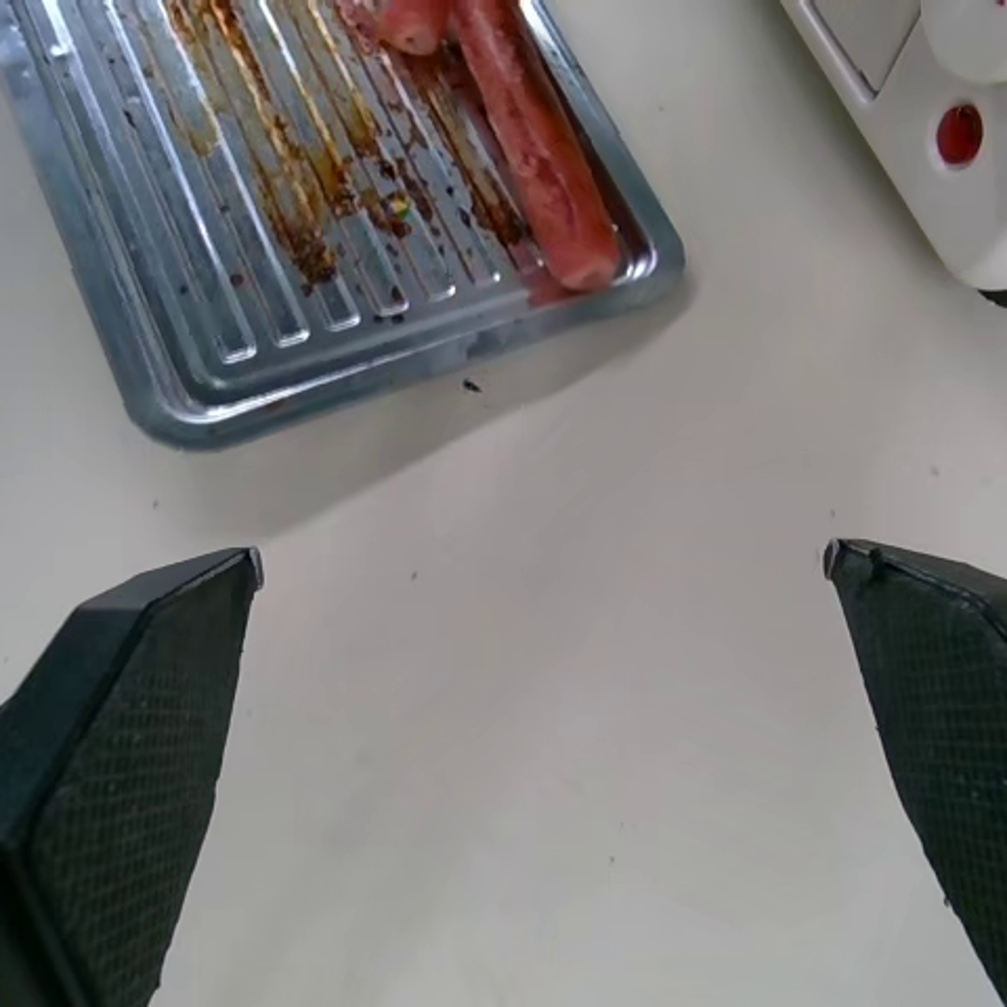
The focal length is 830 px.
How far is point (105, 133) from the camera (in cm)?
21.0
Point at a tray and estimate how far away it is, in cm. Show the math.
Pixel: (254, 252)
Opposite edges: (61, 235), (577, 63)
Apparent span = √((577 − 61)² + (235 − 63)²) = 544 px
Real span ≈ 14.7 cm
Distance from the camera = focal length × real span / apparent span = 830 × 14.7 / 544 = 22.4 cm
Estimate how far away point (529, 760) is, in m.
0.187
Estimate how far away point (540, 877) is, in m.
0.176
